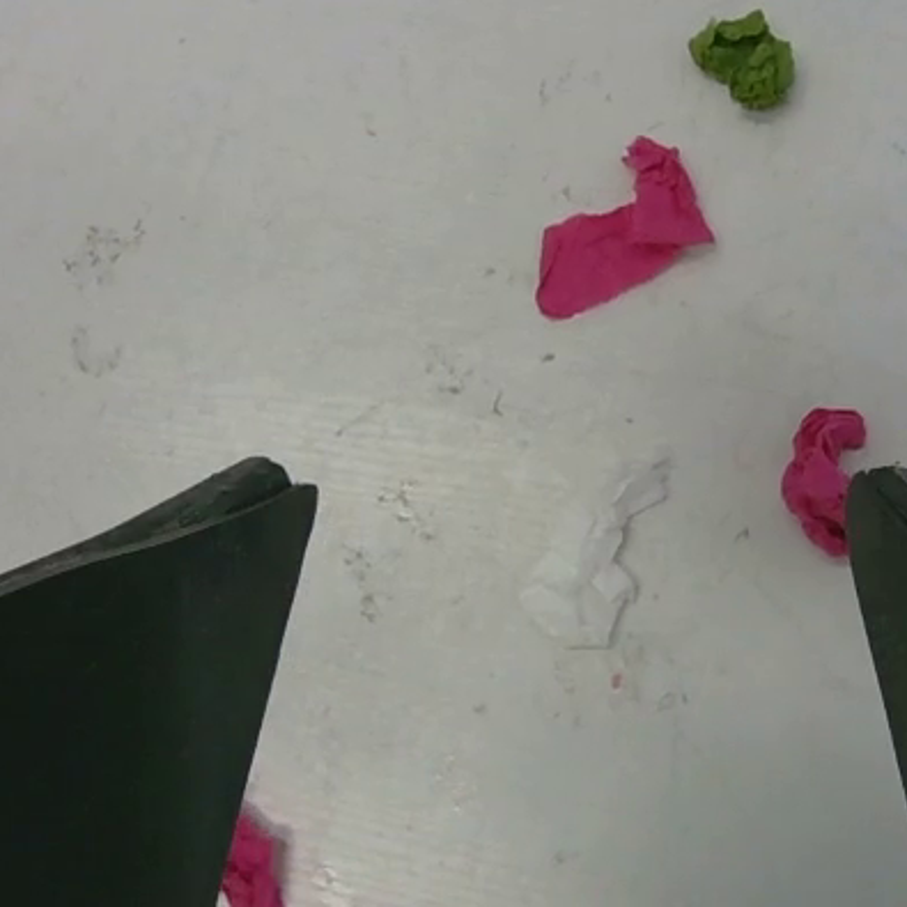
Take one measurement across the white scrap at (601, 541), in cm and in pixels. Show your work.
True size ≈ 7.2 cm
Opposite edges: (555, 640), (637, 468)
Size in pixels = sqrt((637 - 555)^2 + (640 - 468)^2) = 191 px
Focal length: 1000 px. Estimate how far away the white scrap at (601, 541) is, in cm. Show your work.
Depth = focal length * true size / size in pixels = 1000 * 7.2 / 191 = 37.7 cm
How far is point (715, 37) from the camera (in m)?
0.434
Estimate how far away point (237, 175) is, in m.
0.442
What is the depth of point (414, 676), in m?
0.384
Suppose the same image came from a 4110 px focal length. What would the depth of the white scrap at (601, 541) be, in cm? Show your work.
Depth = focal length * true size / size in pixels = 4110 * 7.2 / 191 = 154.9 cm
